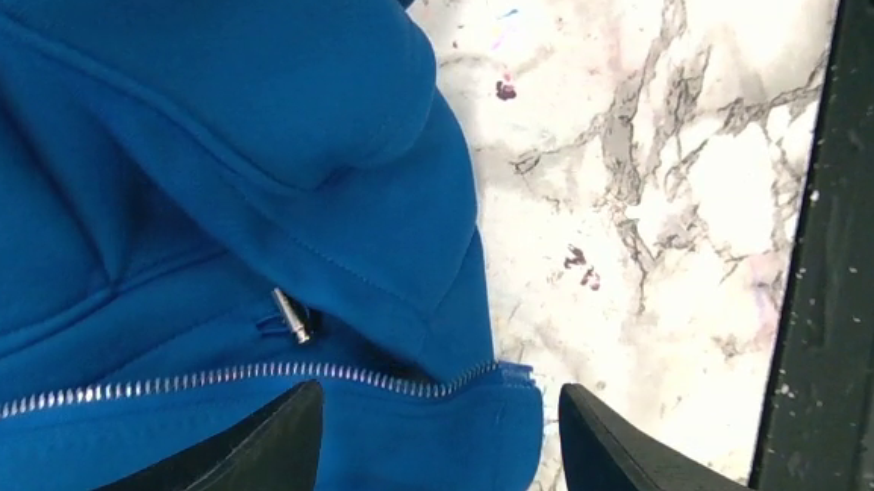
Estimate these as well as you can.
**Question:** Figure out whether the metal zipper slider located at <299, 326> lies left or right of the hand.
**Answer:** I'd say left.

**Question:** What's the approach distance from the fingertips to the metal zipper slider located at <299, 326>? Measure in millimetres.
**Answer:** Approximately 53 millimetres.

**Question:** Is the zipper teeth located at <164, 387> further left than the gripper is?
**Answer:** yes

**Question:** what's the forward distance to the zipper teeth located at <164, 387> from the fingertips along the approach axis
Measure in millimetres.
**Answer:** The zipper teeth located at <164, 387>: 16 millimetres.

